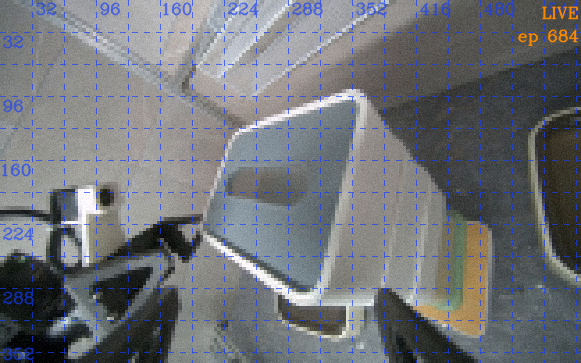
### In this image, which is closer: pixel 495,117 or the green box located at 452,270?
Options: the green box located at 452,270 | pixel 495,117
the green box located at 452,270

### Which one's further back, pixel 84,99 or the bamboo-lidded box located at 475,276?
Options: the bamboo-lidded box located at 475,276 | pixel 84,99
pixel 84,99

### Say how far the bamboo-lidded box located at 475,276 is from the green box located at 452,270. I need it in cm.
2.2 centimeters

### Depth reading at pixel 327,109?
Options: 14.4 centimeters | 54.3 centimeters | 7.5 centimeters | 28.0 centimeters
14.4 centimeters

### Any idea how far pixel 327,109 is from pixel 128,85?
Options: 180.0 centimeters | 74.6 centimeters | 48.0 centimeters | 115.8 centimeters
74.6 centimeters

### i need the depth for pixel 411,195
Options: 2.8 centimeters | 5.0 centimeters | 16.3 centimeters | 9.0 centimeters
16.3 centimeters

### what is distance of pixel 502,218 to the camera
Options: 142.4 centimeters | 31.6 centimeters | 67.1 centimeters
31.6 centimeters

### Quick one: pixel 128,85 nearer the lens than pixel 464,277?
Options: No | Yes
No

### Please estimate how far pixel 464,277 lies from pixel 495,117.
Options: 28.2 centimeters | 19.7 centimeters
28.2 centimeters

